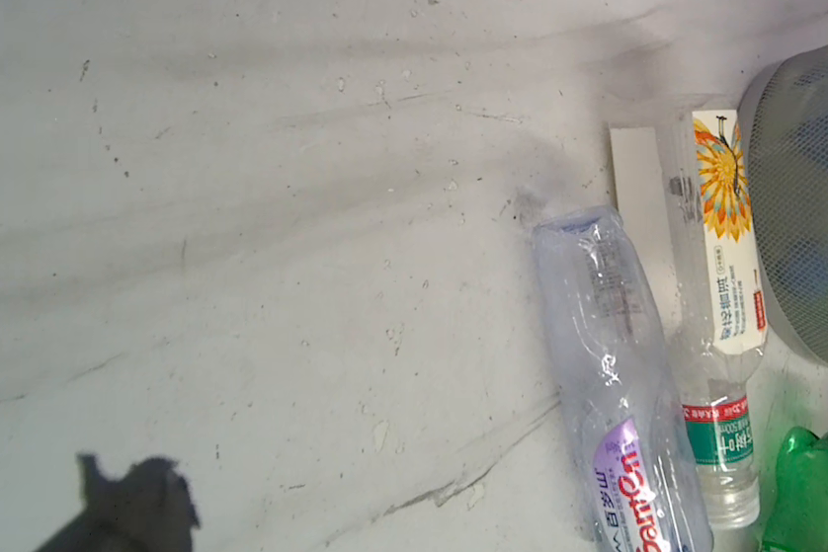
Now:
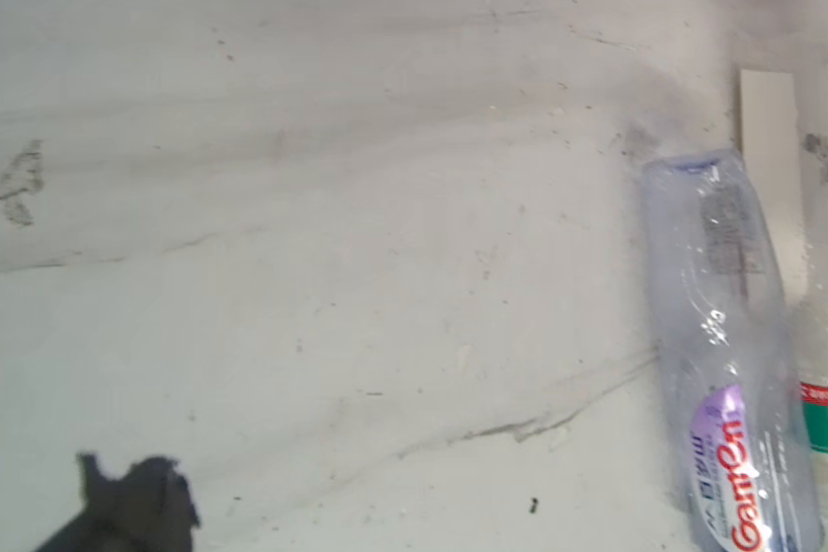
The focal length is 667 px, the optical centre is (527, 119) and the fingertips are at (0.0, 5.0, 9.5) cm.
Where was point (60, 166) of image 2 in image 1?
out of view
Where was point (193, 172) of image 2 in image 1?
[94, 294]
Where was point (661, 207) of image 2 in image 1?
[552, 264]
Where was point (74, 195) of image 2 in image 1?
out of view
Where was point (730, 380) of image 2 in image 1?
[625, 415]
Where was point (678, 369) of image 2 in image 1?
[578, 411]
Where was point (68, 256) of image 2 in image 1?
out of view
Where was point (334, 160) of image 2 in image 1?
[240, 262]
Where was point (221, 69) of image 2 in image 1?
[118, 186]
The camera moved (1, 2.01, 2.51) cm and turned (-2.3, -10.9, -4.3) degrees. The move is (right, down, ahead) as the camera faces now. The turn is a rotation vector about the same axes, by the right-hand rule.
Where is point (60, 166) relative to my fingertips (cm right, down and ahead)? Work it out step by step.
In image 1: out of view, so can't triangulate
Depth ~ 22.0 cm
Right of the camera = (x - centre x) * depth / focal length = (60 - 527) * 22.0 / 667 = -15.4 cm
Down from the camera = (y - centre y) * depth / focal length = (166 - 119) * 22.0 / 667 = 1.6 cm
From the fingertips = (right, down, depth) - fingertips = (-15.4, 1.6, 22.0) - (0.0, 5.0, 9.5) = (-15.4, -3.4, 12.5) cm
Between the fingers? no
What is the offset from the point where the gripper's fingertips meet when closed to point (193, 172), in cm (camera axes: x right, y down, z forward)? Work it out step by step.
In image 1: (94, 294)
Lens distortion: small
Without the rotation = (94, 294) rotated by (2.3, 10.9, 4.3) degrees = (250, 225)
Shift in x = 250 - 193 = 57 px
Pixels from centre = 250 - 527 = -277 px
Depth = (focal length * move right - pixels from centre * move ahead) / shift = (667 * 1 - (-277) * 2.51) / 57 = (667 - (-695.27)) / 57 = 1362.27 / 57 = 23.9 cm
Right of the camera = (x - centre x) * depth / focal length = (193 - 527) * 23.9 / 667 = -12.0 cm
Down from the camera = (y - centre y) * depth / focal length = (172 - 119) * 23.9 / 667 = 1.9 cm
From the fingertips = (right, down, depth) - fingertips = (-12.0, 1.9, 23.9) - (0.0, 5.0, 9.5) = (-12.0, -3.1, 14.4) cm
Between the fingers? no
